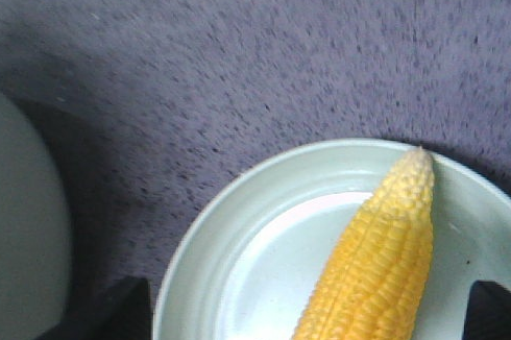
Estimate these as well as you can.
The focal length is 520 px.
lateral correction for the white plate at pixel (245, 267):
left
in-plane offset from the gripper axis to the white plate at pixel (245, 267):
left: 0.03 metres, then down: 0.06 metres
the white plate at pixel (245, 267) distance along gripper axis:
0.14 metres
